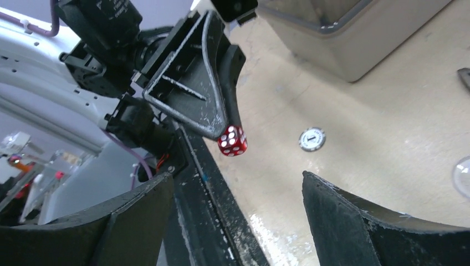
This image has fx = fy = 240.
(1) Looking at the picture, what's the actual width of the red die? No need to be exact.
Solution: 2 centimeters
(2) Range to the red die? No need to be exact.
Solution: 17 centimeters
